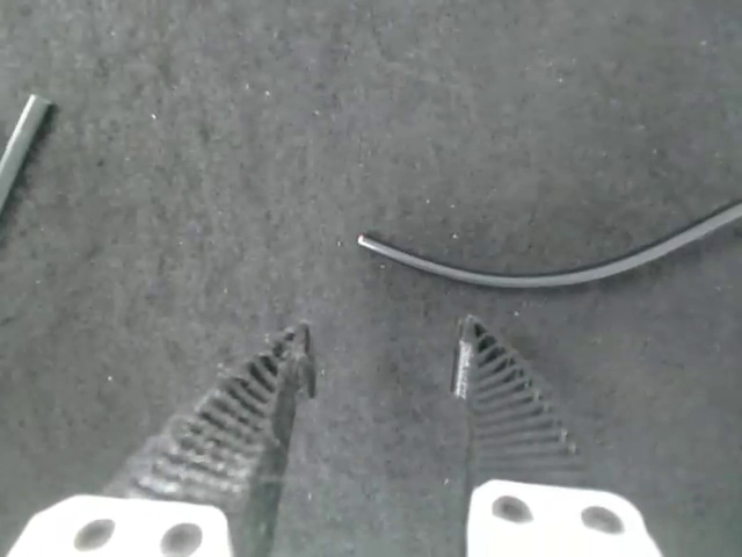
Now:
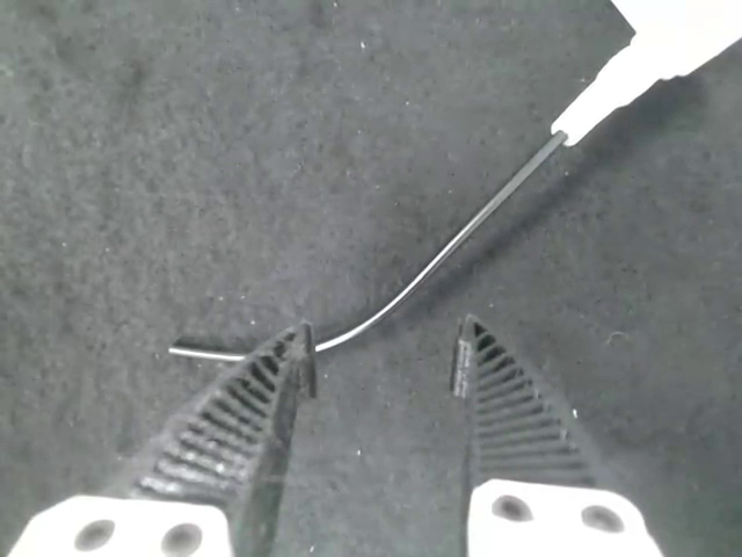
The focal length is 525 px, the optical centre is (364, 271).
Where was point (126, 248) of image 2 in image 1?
[337, 117]
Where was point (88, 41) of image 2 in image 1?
out of view
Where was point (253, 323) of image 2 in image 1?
[455, 236]
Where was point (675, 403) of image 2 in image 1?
out of view
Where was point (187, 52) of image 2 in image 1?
out of view
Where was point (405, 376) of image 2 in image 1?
[604, 336]
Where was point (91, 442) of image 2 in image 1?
[242, 314]
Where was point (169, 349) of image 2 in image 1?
[356, 240]
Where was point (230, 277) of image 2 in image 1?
[444, 181]
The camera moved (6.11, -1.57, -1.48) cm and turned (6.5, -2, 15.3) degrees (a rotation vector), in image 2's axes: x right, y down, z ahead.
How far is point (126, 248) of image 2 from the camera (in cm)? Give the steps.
Match in image 1: (337, 117)
Lens distortion: small
Without the rotation = (337, 117) rotated by (-6.5, 2, -15.3) degrees = (325, 189)
Parallax in x = 325 - 126 = 199 px
Pixels from centre = 325 - 364 = -39 px
Depth = (focal length * move right - pixels from centre * move ahead) / parallax = (525 * 6.11 - (-39) * (-1.48)) / 199 = (3207.75 - 57.72) / 199 = 3150.03 / 199 = 15.8 cm
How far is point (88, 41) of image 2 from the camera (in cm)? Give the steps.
Match in image 1: out of view, so can't triangulate
Depth ~ 16.0 cm
